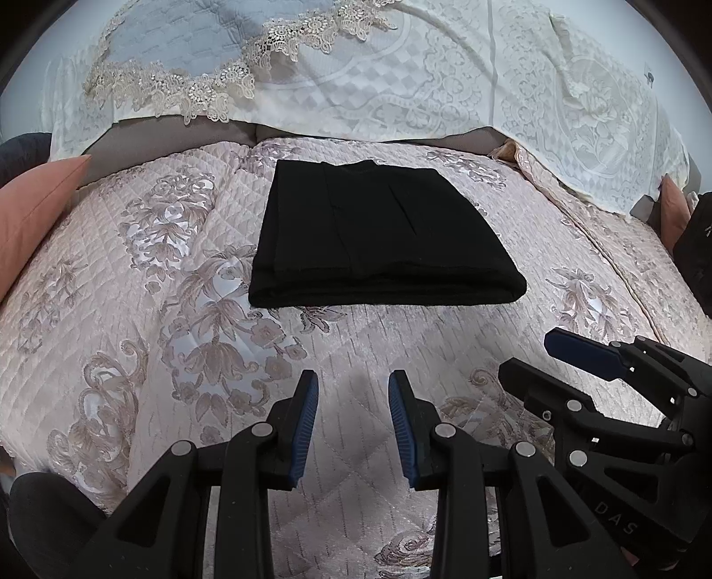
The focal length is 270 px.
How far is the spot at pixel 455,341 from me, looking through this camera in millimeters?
178 mm.
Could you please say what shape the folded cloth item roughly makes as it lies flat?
Roughly a four-sided trapezoid
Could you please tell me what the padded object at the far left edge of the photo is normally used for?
Resting or leaning against
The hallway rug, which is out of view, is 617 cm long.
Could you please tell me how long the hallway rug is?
The hallway rug is 617 cm long.
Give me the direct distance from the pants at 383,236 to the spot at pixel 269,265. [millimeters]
88 mm.
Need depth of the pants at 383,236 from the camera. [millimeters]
205 mm.
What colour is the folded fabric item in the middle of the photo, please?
Black
